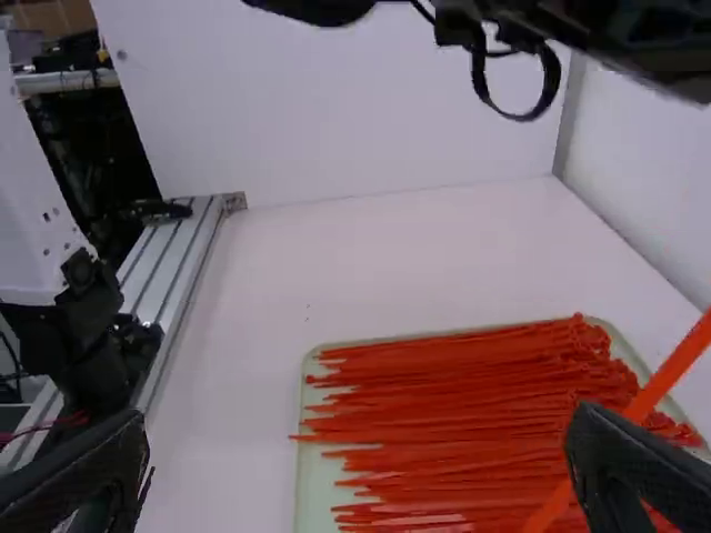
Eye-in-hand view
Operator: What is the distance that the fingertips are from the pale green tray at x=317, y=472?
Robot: 351 millimetres.
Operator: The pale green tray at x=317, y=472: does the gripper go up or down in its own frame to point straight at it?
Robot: Down.
